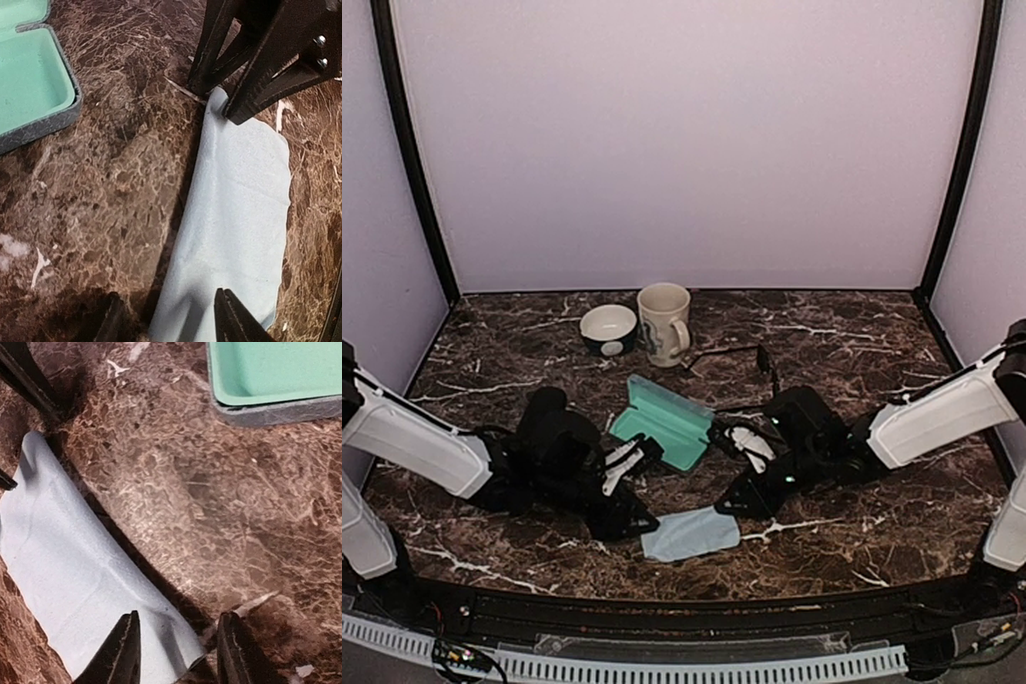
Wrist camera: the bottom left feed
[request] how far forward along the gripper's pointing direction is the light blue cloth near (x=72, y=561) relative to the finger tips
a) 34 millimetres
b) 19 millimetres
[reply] a
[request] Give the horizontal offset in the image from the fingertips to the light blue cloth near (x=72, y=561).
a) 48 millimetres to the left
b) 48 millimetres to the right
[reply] a
